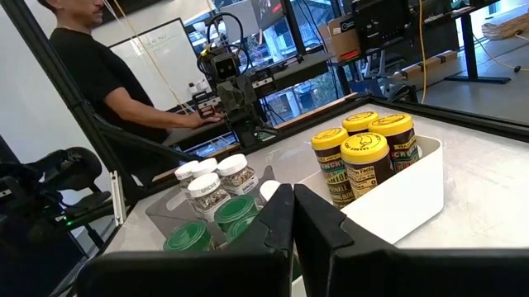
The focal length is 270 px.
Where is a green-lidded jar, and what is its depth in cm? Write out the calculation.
Position in the image: (240, 206)
Edges: (217, 222), (254, 199)
Span in pixels = sqrt((254 - 217)^2 + (222 - 199)^2) = 44 px
True span: about 4.1 cm
Distance from the camera = focal length * true span / span in pixels = 270 * 4.1 / 44 = 25.2 cm
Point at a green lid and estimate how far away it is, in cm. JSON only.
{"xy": [190, 238], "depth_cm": 25.5}
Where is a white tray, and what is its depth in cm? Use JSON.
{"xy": [397, 206], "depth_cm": 27.6}
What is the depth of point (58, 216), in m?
0.771
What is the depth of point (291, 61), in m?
1.132
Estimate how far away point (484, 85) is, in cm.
271.2
